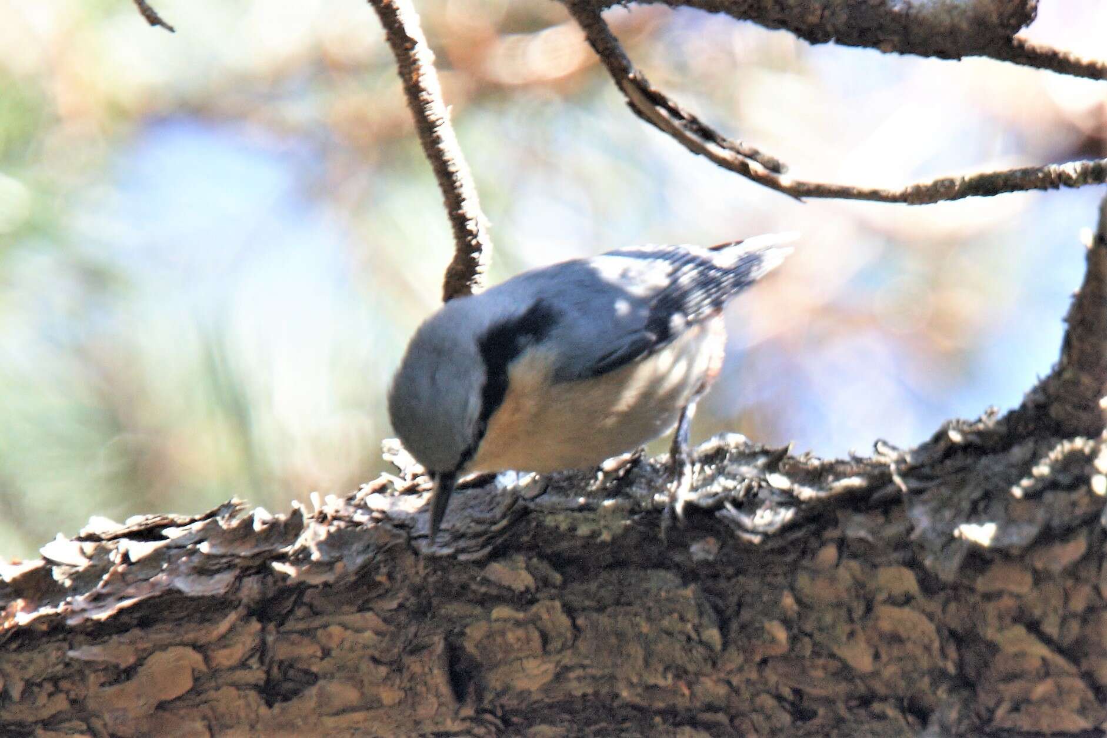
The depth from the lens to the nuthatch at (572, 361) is 0.415 meters.
